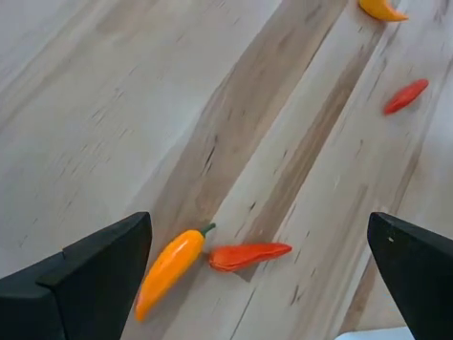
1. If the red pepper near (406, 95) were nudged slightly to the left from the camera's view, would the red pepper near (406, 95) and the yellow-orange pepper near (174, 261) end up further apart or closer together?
Closer together.
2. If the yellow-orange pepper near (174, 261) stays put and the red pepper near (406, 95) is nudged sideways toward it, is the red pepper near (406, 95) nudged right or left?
Left.
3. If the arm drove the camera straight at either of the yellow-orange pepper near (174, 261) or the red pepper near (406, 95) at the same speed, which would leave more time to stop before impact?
The red pepper.
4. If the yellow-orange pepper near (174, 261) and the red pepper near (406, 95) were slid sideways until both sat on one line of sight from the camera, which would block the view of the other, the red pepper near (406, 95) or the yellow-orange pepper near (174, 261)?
The yellow-orange pepper.
